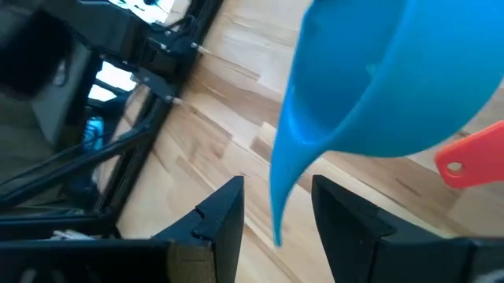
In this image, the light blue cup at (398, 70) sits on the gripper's right.
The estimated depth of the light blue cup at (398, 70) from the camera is 5.9 cm.
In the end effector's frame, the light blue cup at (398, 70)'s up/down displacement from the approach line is 5.0 cm up.
